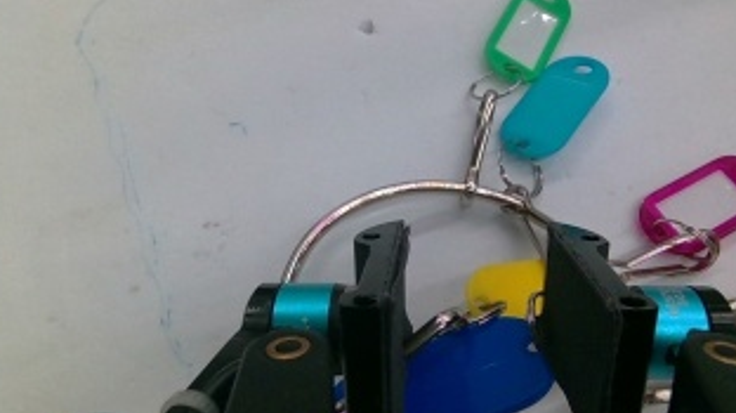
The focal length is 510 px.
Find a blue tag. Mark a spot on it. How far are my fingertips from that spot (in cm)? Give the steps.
Where the fingertips would meet: at (470, 274), depth ≈ 11.4 cm
Blue tag: at (543, 121), depth ≈ 16.1 cm
Forward = object depth - fingertip depth = 16.1 - 11.4 = 4.7 cm
Right of the fingertips ≈ 2.7 cm
Down from the fingertips ≈ -4.5 cm
Straight-line distance = √(forward² + right² + down²) = √(4.7² + 2.7² + (-4.5)²) = 7.0 cm
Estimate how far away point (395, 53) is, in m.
0.179
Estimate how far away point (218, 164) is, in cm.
15.8
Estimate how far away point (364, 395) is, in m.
0.078
